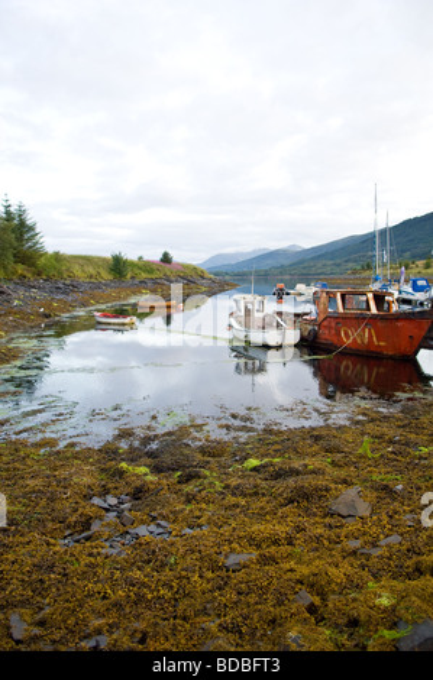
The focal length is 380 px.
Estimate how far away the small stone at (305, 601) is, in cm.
460.7
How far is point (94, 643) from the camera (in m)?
4.219
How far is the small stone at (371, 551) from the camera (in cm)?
559.2
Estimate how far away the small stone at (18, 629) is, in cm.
444.1
